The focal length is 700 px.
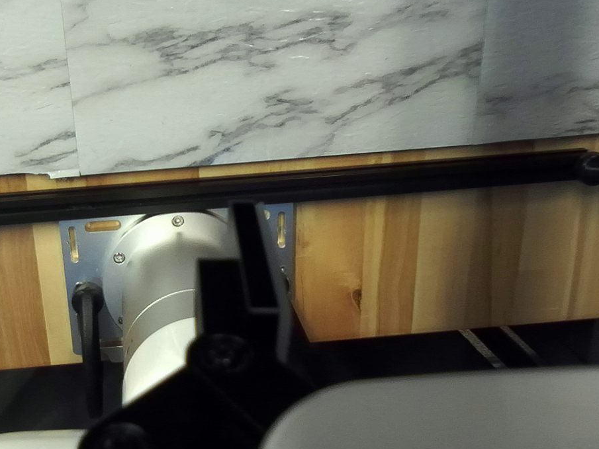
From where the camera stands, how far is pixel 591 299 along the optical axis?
66.5cm

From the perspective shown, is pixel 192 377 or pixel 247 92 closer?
pixel 192 377

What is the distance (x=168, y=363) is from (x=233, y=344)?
0.917 feet

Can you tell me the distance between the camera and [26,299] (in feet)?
1.782

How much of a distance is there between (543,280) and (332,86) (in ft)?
0.853

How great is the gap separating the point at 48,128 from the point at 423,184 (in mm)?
294

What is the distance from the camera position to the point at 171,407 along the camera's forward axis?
0.333 ft

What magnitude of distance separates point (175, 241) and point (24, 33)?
7.19 inches

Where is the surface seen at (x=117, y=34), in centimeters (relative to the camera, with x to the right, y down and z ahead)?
(-12.9, -13.6, 48.1)

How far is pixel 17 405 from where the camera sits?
1.036 meters

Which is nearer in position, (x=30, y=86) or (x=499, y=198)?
(x=30, y=86)

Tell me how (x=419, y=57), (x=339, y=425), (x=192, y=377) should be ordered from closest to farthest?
(x=339, y=425), (x=192, y=377), (x=419, y=57)

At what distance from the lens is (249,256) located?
0.125 meters

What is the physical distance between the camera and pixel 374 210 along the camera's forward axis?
587mm

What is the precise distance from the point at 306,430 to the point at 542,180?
0.557 metres

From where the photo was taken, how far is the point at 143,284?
1.531ft

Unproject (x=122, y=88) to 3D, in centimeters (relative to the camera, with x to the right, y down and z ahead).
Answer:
(-12.9, -10.0, 49.6)

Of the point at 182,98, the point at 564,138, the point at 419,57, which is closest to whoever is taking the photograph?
the point at 182,98

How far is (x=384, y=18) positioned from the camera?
52.7 cm

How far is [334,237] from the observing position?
58.8 cm

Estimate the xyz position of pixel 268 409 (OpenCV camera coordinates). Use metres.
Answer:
(-0.004, 0.025, 0.096)

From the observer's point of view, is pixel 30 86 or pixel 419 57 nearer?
pixel 30 86
